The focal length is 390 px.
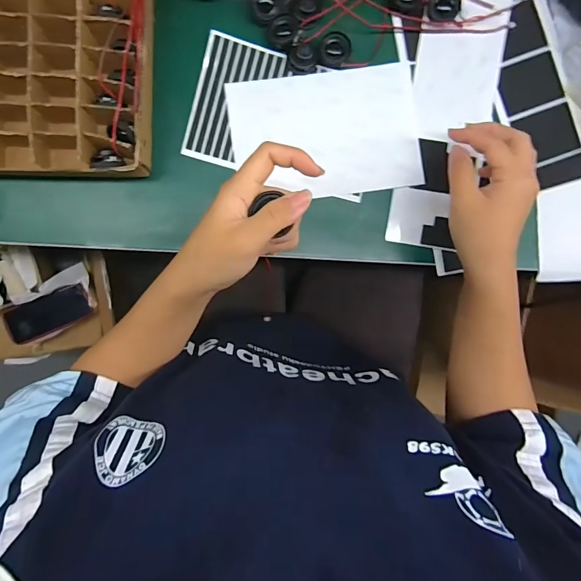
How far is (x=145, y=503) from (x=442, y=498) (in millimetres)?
176

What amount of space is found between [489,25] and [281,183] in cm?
25.5

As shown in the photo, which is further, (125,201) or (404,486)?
(125,201)

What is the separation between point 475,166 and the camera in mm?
320

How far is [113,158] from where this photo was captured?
0.32 m

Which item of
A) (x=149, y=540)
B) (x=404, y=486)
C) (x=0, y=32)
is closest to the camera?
(x=149, y=540)

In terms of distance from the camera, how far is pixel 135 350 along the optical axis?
1.001ft

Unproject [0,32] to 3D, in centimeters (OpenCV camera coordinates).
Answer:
(-25.6, -22.7, 29.8)

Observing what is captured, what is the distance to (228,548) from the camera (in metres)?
0.22

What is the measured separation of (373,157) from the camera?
0.38 m

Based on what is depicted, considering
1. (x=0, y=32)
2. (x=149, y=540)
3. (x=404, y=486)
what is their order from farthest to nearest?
(x=0, y=32), (x=404, y=486), (x=149, y=540)

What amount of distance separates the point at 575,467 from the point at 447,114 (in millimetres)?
324

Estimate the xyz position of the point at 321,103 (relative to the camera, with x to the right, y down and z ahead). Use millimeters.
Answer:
(29, -185, 367)

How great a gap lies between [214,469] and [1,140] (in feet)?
1.10

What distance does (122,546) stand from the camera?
0.20 m

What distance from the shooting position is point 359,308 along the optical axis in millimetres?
556

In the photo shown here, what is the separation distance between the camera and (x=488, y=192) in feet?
1.03

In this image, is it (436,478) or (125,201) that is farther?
(125,201)

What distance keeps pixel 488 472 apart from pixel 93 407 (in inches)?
11.58

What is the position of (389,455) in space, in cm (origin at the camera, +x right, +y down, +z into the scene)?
(6.5, 10.9, 27.9)

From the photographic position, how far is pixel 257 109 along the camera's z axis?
36.1cm

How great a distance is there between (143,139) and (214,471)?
266mm

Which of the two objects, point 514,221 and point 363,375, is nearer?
point 514,221
